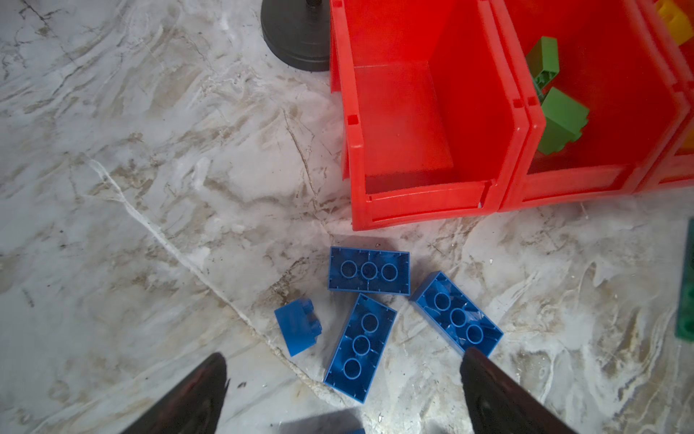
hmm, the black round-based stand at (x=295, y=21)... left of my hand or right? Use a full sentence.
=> Compared with the jaws, the black round-based stand at (x=295, y=21) is off to the left.
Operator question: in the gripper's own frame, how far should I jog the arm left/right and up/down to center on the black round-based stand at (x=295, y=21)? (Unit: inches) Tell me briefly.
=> It's 1.7 in to the left and 6.0 in up.
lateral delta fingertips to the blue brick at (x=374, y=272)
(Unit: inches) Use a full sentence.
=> The lateral move that lines the hand up with the blue brick at (x=374, y=272) is 1.1 in to the right.
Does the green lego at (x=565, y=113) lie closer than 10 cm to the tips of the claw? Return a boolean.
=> false
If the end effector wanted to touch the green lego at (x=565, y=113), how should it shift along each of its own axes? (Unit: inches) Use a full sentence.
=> The gripper should go 7.9 in to the right, 3.0 in up and 6.7 in forward.
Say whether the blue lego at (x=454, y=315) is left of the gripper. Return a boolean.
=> false
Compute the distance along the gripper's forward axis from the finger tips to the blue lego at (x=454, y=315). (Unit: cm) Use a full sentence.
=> Moving straight along its axis, the tool tip reaches the level of the blue lego at (x=454, y=315) after 8.1 cm.
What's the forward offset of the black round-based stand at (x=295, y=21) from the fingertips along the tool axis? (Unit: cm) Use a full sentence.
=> Along the tool axis, the black round-based stand at (x=295, y=21) sits beyond the tool tip by 24.8 cm.
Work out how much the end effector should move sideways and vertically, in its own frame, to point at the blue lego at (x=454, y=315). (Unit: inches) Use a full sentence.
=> It's 3.6 in to the right and 2.2 in down in the gripper's frame.
